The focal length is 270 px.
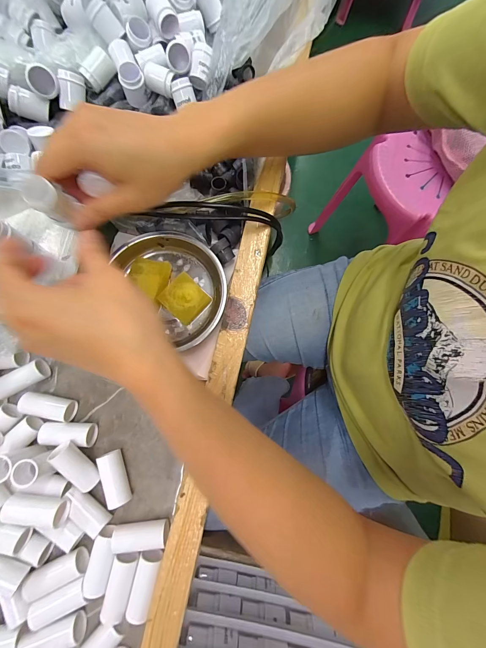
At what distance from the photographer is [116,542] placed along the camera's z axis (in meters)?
0.236

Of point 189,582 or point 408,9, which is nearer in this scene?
point 189,582

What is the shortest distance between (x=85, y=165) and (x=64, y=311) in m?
0.117

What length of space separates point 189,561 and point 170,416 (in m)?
0.152

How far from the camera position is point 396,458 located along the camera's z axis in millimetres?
321

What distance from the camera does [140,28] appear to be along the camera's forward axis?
303mm

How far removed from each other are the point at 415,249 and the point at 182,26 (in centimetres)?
38.1

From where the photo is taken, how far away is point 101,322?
15.9cm

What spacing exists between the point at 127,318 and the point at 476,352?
0.240 metres

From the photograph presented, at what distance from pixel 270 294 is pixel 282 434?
0.219 meters

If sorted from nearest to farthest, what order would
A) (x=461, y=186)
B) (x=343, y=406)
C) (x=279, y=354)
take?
(x=461, y=186) → (x=343, y=406) → (x=279, y=354)

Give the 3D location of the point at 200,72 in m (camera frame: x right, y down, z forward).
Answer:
(-0.049, -0.287, 0.306)

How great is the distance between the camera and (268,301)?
0.412m

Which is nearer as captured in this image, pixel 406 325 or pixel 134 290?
pixel 134 290

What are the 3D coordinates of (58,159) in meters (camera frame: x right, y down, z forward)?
(-0.132, -0.117, 0.192)

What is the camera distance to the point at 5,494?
225 mm

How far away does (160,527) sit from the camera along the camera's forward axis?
9.65 inches

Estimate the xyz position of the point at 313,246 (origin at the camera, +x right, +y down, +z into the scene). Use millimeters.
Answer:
(265, -289, 1009)

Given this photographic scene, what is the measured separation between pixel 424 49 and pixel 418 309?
20.6 centimetres

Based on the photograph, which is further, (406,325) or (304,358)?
(304,358)

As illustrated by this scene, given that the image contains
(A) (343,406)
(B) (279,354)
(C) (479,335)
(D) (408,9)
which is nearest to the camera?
(C) (479,335)

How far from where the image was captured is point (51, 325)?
0.505ft

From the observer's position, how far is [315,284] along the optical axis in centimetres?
40.8
